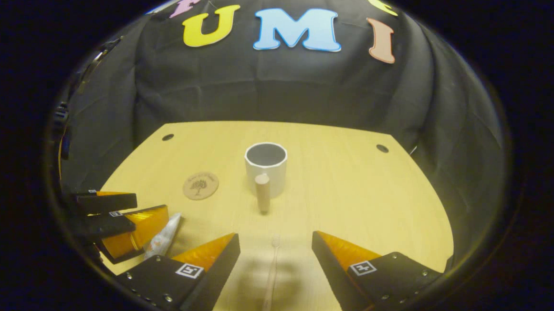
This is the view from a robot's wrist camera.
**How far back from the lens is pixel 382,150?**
Approx. 18.0in.

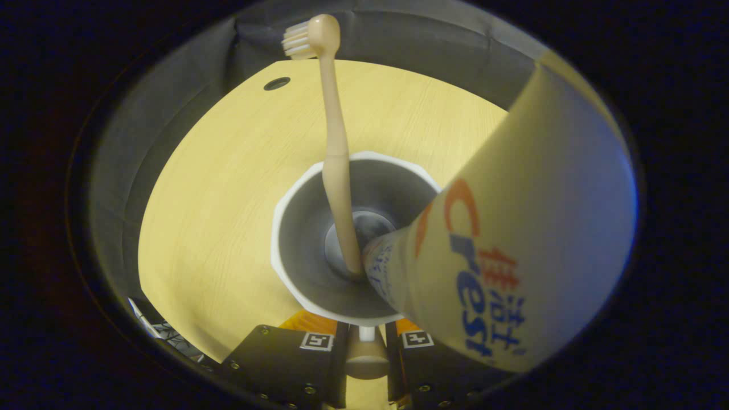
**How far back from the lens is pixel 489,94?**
Approx. 10.4in.

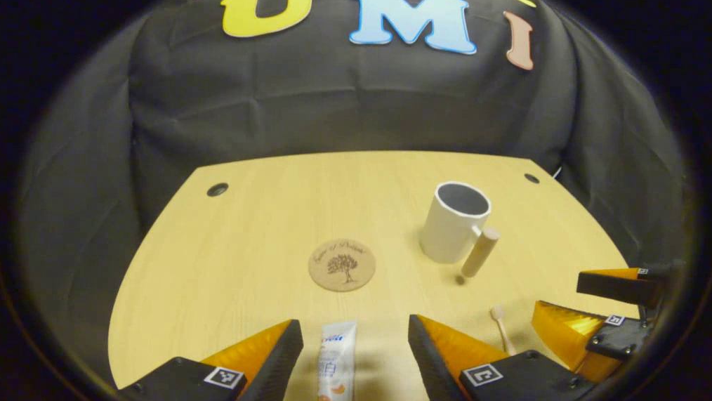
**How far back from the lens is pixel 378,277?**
Approx. 11.8in.

